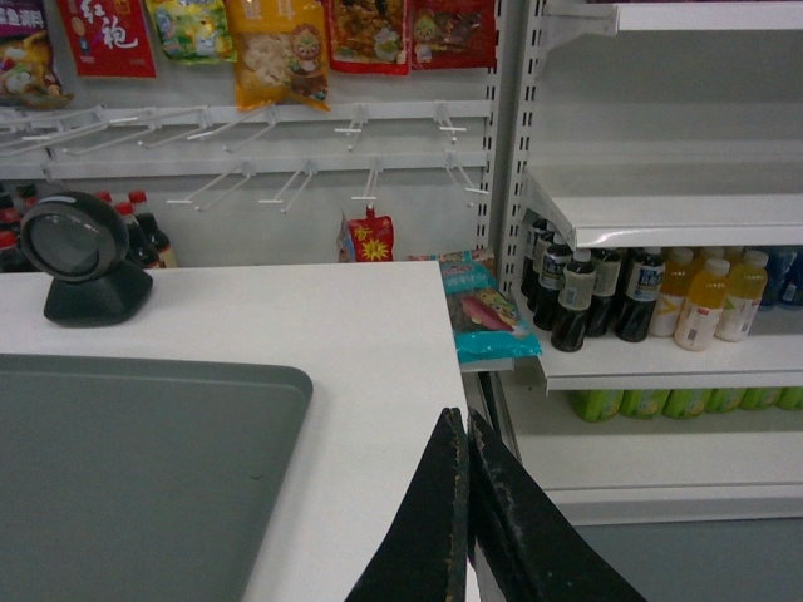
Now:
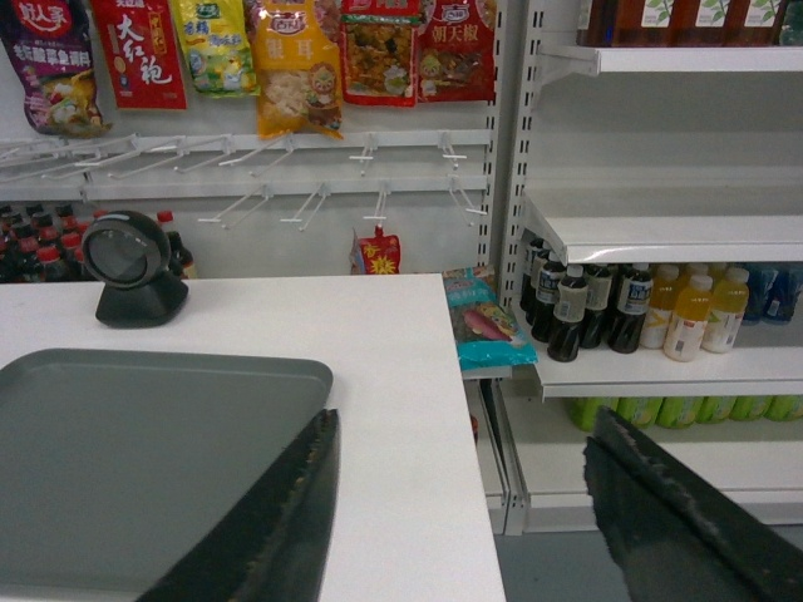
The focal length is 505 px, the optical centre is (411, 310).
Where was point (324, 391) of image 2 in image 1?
[303, 403]
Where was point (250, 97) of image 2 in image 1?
[226, 63]
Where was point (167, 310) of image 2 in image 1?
[127, 305]
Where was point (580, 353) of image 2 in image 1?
[585, 342]
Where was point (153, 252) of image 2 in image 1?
[106, 240]
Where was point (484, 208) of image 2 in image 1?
[484, 187]
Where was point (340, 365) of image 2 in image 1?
[323, 371]
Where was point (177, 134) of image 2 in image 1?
[147, 106]
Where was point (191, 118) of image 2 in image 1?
[161, 87]
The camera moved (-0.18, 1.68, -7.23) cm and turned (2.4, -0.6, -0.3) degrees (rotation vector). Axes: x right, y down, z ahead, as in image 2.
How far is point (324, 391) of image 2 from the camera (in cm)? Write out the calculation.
Same point in image 1: (303, 403)
Lens distortion: small
Without the rotation = (303, 403) rotated by (-2.4, 0.6, 0.3) degrees = (307, 424)
Parallax in y = 424 − 391 = 33 px
Pixels from centre = 424 − 310 = 114 px
Depth = (focal length × move down − pixels from centre × move ahead) / parallax = (505 × 1.68 − 114 × (-7.23)) / 33 = (848.4 − (-824.22)) / 33 = 1672.62 / 33 = 50.7 cm
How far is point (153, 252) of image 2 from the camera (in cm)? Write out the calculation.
Same point in image 1: (106, 240)
Lens distortion: small
Without the rotation = (106, 240) rotated by (-2.4, 0.6, 0.3) degrees = (115, 260)
Parallax in x = 115 − 153 = -38 px
Pixels from centre = 115 − 411 = -296 px
Depth = (focal length × move right − pixels from centre × move ahead) / parallax = (505 × (-0.18) − (-296) × (-7.23)) / (-38) = (-90.9 − 2140.08) / (-38) = -2230.98 / (-38) = 58.7 cm
